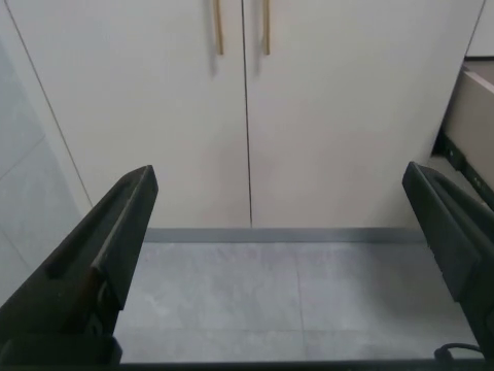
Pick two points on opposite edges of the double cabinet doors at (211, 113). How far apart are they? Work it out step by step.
True span ~ 80.3 cm
Opposite edges: (55, 113), (443, 113)
Span in pixels = 443 - 55 = 388 px
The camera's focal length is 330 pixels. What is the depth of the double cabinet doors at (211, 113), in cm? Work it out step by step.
Depth = focal length * true span / span in pixels = 330 * 80.3 / 388 = 68.3 cm
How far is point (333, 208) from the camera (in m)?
0.87
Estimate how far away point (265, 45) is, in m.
0.59
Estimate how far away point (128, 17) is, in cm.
56.8
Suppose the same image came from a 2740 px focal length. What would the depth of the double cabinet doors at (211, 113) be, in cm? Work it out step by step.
Depth = focal length * true span / span in pixels = 2740 * 80.3 / 388 = 567.1 cm
